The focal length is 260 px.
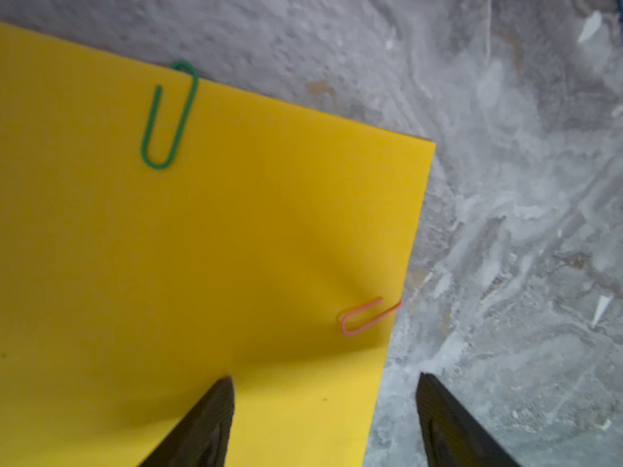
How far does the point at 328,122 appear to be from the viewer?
0.083 metres

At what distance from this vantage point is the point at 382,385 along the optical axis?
0.366 ft

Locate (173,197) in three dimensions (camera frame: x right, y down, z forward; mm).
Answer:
(-39, -9, 77)

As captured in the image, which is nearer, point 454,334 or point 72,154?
point 72,154

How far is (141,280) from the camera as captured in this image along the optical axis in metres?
0.079

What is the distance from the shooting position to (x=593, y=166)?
0.368 ft

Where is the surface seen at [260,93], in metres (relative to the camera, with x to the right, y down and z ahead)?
(-0.015, -0.039, 0.079)

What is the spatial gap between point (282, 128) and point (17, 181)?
67 mm

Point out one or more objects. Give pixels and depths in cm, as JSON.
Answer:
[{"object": "yellow document", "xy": [162, 263], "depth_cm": 7.9}]

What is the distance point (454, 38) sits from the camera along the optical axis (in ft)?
0.287

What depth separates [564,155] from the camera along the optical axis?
4.23 inches

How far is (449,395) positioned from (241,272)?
7.4cm

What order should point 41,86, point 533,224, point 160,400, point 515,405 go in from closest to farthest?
point 41,86, point 160,400, point 533,224, point 515,405

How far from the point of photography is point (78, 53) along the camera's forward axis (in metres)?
0.068

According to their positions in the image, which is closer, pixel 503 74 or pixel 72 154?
pixel 72 154

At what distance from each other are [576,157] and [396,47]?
96 mm

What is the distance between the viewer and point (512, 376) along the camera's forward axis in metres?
0.129

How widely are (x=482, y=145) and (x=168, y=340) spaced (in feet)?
0.421
